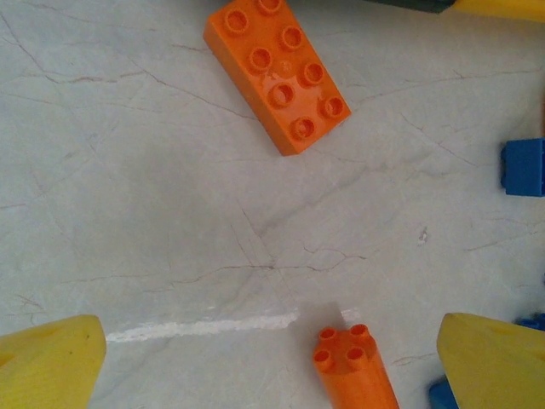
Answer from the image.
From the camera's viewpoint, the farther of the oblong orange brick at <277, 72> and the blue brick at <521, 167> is the blue brick.
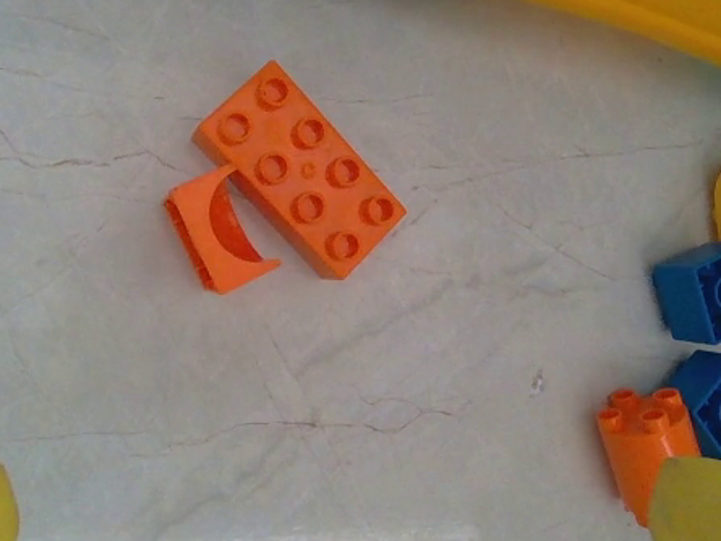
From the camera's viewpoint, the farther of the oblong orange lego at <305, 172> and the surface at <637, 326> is the surface at <637, 326>.
